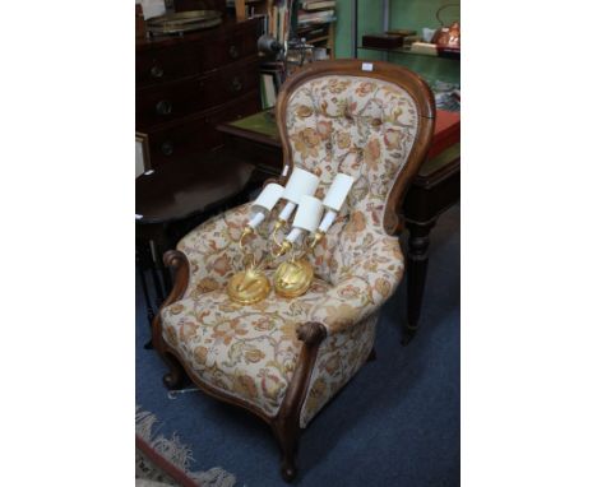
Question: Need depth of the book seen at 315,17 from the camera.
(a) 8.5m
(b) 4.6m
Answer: b

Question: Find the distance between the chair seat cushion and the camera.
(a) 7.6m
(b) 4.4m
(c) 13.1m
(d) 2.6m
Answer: d

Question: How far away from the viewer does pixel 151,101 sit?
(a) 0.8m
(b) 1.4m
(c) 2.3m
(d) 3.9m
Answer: d

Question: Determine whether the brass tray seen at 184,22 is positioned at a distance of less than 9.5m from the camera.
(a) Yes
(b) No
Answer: a

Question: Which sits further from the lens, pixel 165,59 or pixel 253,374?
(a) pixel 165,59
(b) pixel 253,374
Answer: a

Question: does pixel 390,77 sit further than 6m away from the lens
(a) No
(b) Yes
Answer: a

